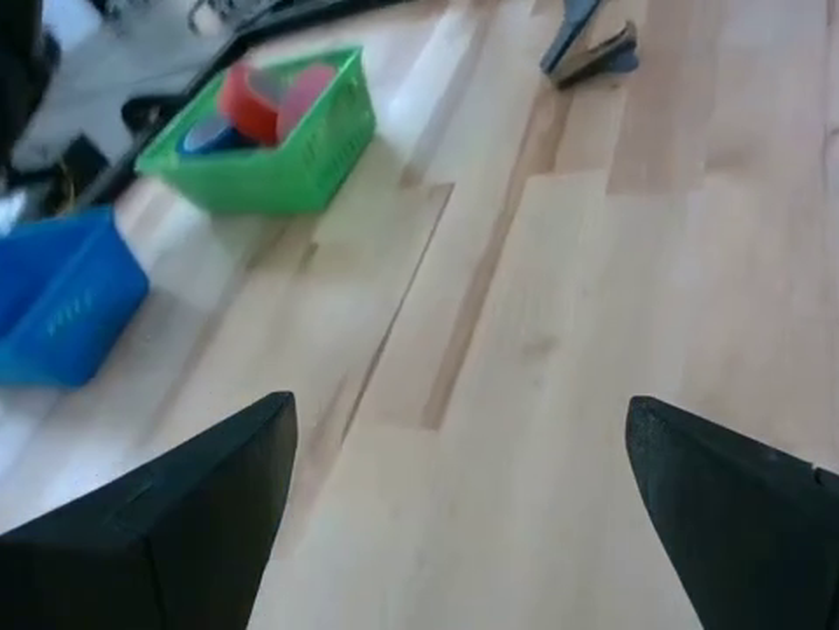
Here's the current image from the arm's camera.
Question: How far is it, along the gripper's heading, from the fingertips to the small green box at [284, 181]?
A: 10 inches
B: 59 inches
C: 19 inches
D: 33 inches
Answer: A: 10 inches

Question: Work out how far left or right the small green box is from the claw.
A: left by 4 inches
B: right by 4 inches
Answer: A: left by 4 inches

